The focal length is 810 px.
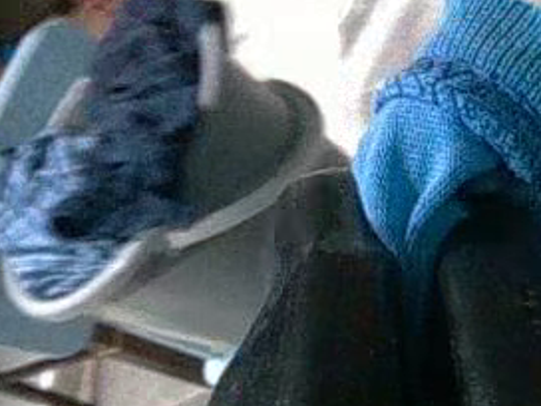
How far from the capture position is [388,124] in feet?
0.266

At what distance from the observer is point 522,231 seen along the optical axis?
7.4cm

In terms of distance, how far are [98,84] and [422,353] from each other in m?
0.797

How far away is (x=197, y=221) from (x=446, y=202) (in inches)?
23.19

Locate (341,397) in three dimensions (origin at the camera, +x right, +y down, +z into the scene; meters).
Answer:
(0.005, 0.015, 0.061)

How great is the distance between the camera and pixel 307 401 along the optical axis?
0.200 ft

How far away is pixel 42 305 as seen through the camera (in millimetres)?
750

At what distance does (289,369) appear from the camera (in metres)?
0.064

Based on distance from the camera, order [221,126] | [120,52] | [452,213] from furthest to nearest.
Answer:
[120,52] > [221,126] > [452,213]

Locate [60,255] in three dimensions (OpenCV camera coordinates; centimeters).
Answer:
(-18.9, 4.7, 74.8)

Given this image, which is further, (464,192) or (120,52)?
(120,52)

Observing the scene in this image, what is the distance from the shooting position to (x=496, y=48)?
3.17 inches

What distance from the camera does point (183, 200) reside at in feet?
2.131

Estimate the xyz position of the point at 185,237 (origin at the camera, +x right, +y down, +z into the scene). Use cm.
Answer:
(-6.8, 2.8, 66.6)

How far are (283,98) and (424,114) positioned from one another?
2.433ft

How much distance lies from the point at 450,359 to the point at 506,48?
0.033m

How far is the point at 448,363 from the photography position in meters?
0.068

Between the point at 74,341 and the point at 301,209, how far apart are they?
891mm

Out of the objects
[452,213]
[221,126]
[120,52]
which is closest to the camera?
[452,213]

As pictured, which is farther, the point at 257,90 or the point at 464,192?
the point at 257,90

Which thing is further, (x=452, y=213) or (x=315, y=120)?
(x=315, y=120)

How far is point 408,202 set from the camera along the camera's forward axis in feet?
0.258

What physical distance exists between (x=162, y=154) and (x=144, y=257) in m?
0.092
